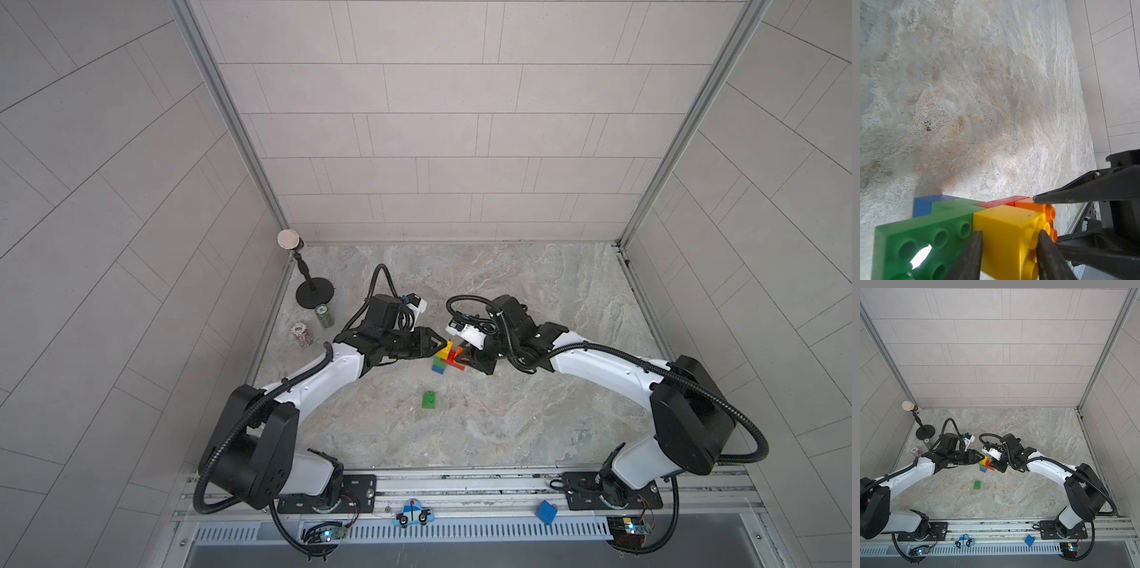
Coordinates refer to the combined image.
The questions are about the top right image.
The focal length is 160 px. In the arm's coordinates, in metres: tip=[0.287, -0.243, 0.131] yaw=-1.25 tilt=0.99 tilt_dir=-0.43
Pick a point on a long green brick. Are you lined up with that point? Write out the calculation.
Long green brick: at (921, 240)
Where the gripper would land if it went straight down: (1009, 235)
Error right in the image ≈ -0.045 m
Error up in the image ≈ 0.005 m, after correcting for the viewing angle (in raw pixels, the point is below the landing spot)
Image right, in the arm's axes = (cos(yaw), sin(yaw)) = (cos(-1.25), sin(-1.25)) = (0.315, -0.949)
Image up, in the arm's axes = (-sin(yaw), cos(yaw)) = (0.949, 0.315)
Move = error right · image right + error up · image up = -0.045 · (0.315, -0.949) + 0.005 · (0.949, 0.315) = (-0.009, 0.044) m
New position = tip + move = (0.287, -0.243) + (-0.009, 0.044) = (0.278, -0.199) m
Distance to move = √((-0.009)² + 0.044²) = 0.045 m
Lined up (within 0.02 m)? 0.045 ≥ 0.02, so no
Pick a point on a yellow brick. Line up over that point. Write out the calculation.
Yellow brick: at (1005, 225)
Where the gripper would land if it went straight down: (1009, 235)
Error right in the image ≈ -0.014 m
Error up in the image ≈ 0.010 m
Image right, in the arm's axes = (cos(yaw), sin(yaw)) = (cos(-1.25), sin(-1.25)) = (0.315, -0.949)
Image up, in the arm's axes = (-sin(yaw), cos(yaw)) = (0.949, 0.315)
Move = error right · image right + error up · image up = -0.014 · (0.315, -0.949) + 0.010 · (0.949, 0.315) = (0.005, 0.016) m
New position = tip + move = (0.287, -0.243) + (0.005, 0.016) = (0.292, -0.227) m
Distance to move = √(0.005² + 0.016²) = 0.017 m
Already lined up (within 0.02 m)? 0.017 < 0.02, so yes
